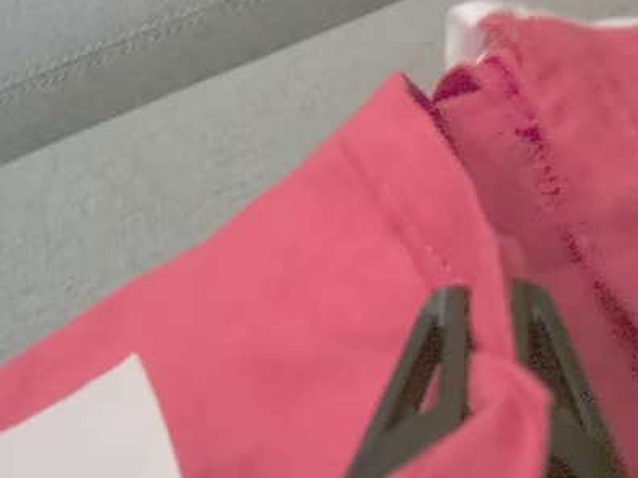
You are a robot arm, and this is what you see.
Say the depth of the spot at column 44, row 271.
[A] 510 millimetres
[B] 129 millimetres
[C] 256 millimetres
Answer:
[C]
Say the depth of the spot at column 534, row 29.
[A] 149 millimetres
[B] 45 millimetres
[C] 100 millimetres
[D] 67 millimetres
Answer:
[A]
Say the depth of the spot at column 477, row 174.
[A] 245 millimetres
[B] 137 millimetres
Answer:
[B]
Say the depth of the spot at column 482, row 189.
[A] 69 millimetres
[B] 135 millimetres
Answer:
[B]
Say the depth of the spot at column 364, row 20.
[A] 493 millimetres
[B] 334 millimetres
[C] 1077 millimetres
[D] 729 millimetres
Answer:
[B]
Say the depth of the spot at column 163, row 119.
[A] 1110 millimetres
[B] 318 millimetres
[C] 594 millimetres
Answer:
[B]
